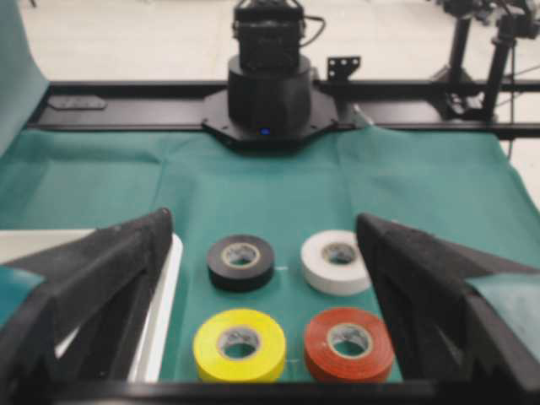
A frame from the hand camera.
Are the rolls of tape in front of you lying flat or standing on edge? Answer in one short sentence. They are lying flat.
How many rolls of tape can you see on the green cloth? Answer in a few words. Four rolls
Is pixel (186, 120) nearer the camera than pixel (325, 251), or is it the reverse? pixel (325, 251)
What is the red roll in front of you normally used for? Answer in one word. Insulating
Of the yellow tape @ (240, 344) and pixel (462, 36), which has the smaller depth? yellow tape @ (240, 344)
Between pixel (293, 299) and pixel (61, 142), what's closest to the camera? pixel (293, 299)
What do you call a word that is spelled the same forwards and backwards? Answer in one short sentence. It is called a palindrome.
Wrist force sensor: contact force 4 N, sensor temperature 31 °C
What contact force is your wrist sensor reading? 4 N
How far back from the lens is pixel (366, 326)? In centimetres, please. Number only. 45
